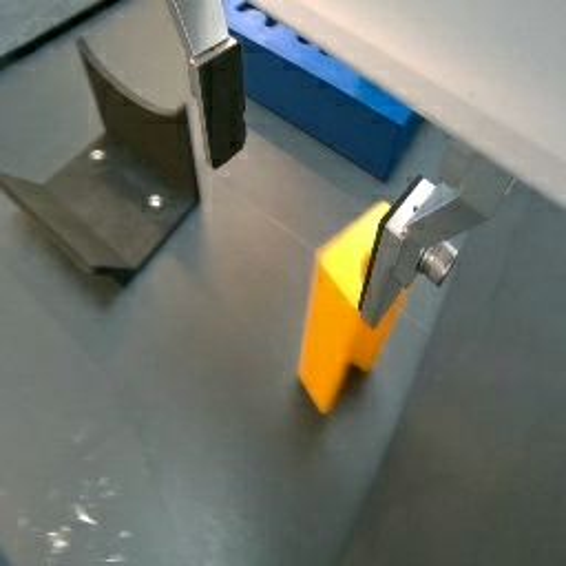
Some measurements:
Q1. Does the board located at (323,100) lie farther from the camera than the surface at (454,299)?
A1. Yep

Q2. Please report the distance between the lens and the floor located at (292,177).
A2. About 327 millimetres

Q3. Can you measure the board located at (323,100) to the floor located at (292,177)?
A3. About 62 millimetres

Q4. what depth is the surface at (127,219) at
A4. About 289 millimetres

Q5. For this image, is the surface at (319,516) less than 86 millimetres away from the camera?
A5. Nope

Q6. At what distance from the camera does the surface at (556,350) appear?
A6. About 181 millimetres

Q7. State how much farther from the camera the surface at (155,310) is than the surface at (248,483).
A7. About 50 millimetres

